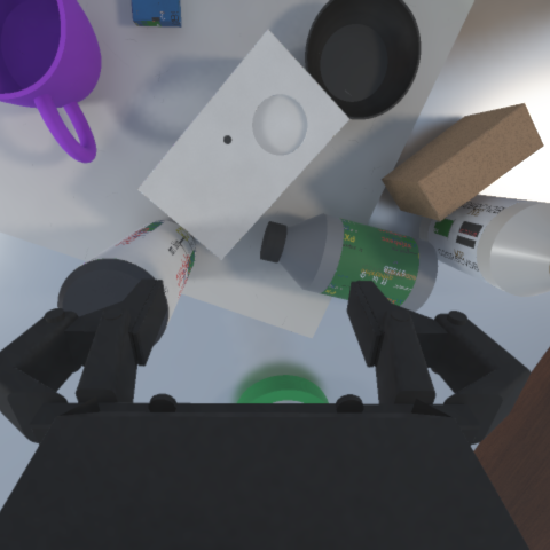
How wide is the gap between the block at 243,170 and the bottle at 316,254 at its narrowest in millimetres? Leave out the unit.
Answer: 11
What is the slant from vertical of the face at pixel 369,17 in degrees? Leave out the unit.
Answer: 43
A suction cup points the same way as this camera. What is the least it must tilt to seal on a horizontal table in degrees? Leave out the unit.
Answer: 18
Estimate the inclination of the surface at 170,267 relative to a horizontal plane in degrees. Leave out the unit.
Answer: 90
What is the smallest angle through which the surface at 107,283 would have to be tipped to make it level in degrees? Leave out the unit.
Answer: 0
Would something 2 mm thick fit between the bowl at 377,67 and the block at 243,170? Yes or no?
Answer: Yes.
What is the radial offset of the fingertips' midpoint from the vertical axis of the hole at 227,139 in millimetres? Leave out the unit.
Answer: 58
